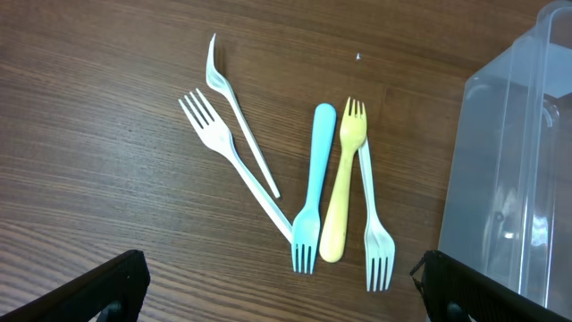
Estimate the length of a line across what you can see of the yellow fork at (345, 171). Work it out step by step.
Physical size ≈ 15.8 cm
Edges: (330, 261), (358, 101)
Size in pixels = √((358 − 330)² + (261 − 101)²) = 162 px
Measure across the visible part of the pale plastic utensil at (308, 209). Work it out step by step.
Physical size ≈ 15.9 cm
Edges: (299, 272), (324, 104)
Size in pixels = √((324 − 299)² + (272 − 104)²) = 170 px
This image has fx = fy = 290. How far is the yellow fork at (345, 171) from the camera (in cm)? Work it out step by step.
Depth = focal length × physical size ÷ size in pixels = 290 × 15.8 ÷ 162 = 28.3 cm
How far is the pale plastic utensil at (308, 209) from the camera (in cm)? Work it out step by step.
Depth = focal length × physical size ÷ size in pixels = 290 × 15.9 ÷ 170 = 27.1 cm
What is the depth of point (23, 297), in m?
0.229
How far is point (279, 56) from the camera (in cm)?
30.0
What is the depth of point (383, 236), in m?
0.264
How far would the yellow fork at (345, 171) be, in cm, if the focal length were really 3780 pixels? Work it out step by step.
Depth = focal length × physical size ÷ size in pixels = 3780 × 15.8 ÷ 162 = 368.7 cm
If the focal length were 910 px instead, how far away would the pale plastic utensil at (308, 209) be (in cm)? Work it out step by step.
Depth = focal length × physical size ÷ size in pixels = 910 × 15.9 ÷ 170 = 85.1 cm
